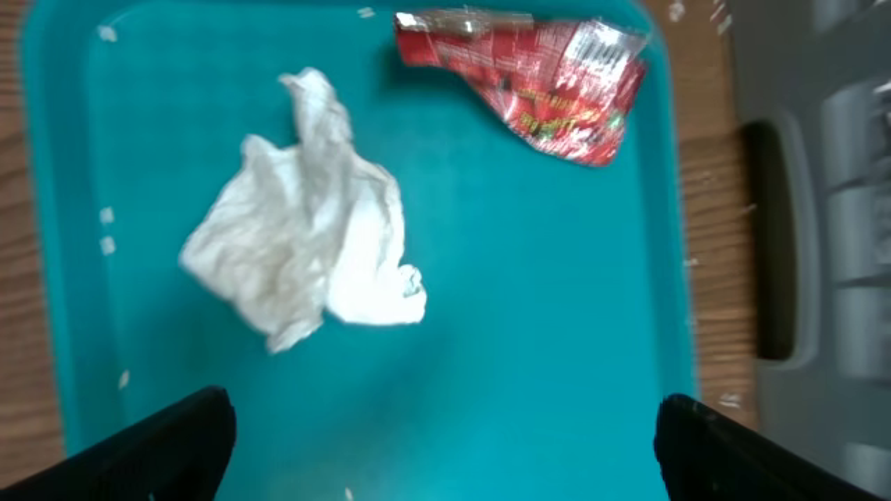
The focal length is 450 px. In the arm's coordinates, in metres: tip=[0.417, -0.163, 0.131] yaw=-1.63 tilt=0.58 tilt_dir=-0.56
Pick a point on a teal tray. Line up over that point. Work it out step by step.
Teal tray: at (483, 404)
Going straight down, the gripper lands at: (363, 331)
Offset right in the image ≈ 0.064 m
Offset up in the image ≈ -0.040 m
Image right, in the arm's axes = (cos(yaw), sin(yaw)) = (cos(-1.63), sin(-1.63)) = (-0.059, -0.998)
Image up, in the arm's axes = (-sin(yaw), cos(yaw)) = (0.998, -0.059)
Move = offset right × image right + offset up × image up = 0.064 × (-0.059, -0.998) + (-0.040) × (0.998, -0.059) = (-0.044, -0.062) m
New position = tip + move = (0.417, -0.163) + (-0.044, -0.062) = (0.373, -0.225) m
Length of the move = √((-0.044)² + (-0.062)²) = 0.076 m
Lined up before the move (within 0.02 m)? 0.076 ≥ 0.02, so no
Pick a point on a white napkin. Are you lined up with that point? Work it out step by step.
White napkin: at (295, 245)
Going straight down, the gripper lands at: (363, 331)
Offset right in the image ≈ -0.032 m
Offset up in the image ≈ 0.040 m
Image right, in the arm's axes = (cos(yaw), sin(yaw)) = (cos(-1.63), sin(-1.63)) = (-0.059, -0.998)
Image up, in the arm's axes = (-sin(yaw), cos(yaw)) = (0.998, -0.059)
Move = offset right × image right + offset up × image up = -0.032 × (-0.059, -0.998) + 0.040 × (0.998, -0.059) = (0.042, 0.030) m
New position = tip + move = (0.417, -0.163) + (0.042, 0.030) = (0.459, -0.133) m
Length of the move = √(0.042² + 0.030²) = 0.052 m
Lined up (within 0.02 m)? 0.052 ≥ 0.02, so no
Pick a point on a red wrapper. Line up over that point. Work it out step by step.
Red wrapper: at (554, 71)
Going straight down, the gripper lands at: (363, 331)
Offset right in the image ≈ 0.087 m
Offset up in the image ≈ 0.129 m
Image right, in the arm's axes = (cos(yaw), sin(yaw)) = (cos(-1.63), sin(-1.63)) = (-0.059, -0.998)
Image up, in the arm's axes = (-sin(yaw), cos(yaw)) = (0.998, -0.059)
Move = offset right × image right + offset up × image up = 0.087 × (-0.059, -0.998) + 0.129 × (0.998, -0.059) = (0.124, -0.094) m
New position = tip + move = (0.417, -0.163) + (0.124, -0.094) = (0.541, -0.257) m
Length of the move = √(0.124² + (-0.094)²) = 0.156 m
Lined up before the move (within 0.02 m)? 0.156 ≥ 0.02, so no
